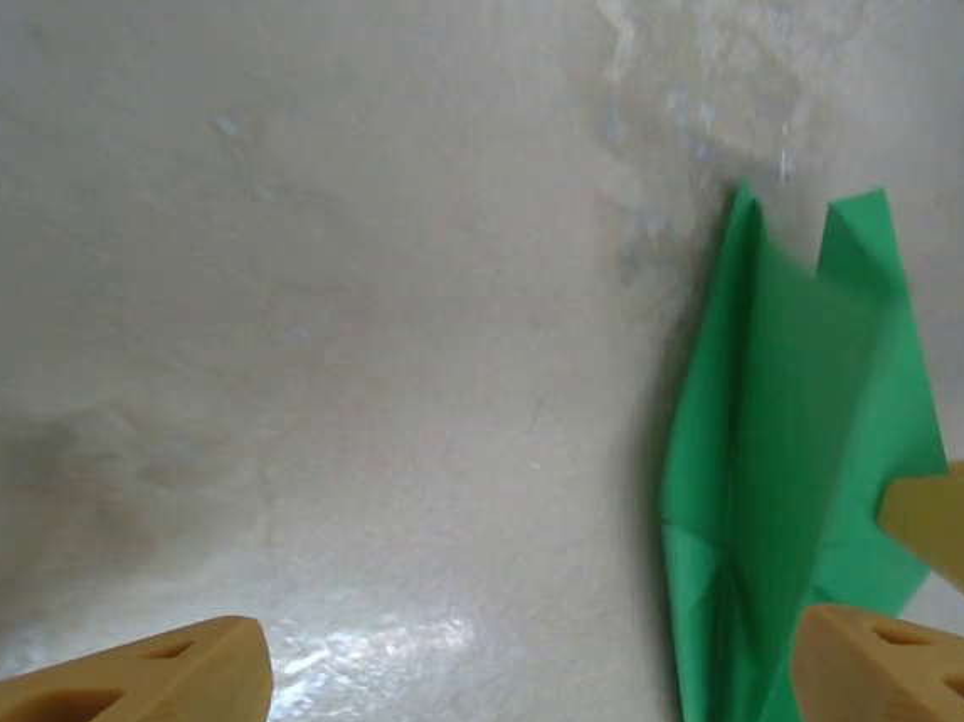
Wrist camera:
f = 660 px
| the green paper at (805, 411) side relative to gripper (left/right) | right |
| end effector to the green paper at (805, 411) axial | 3.1 in |
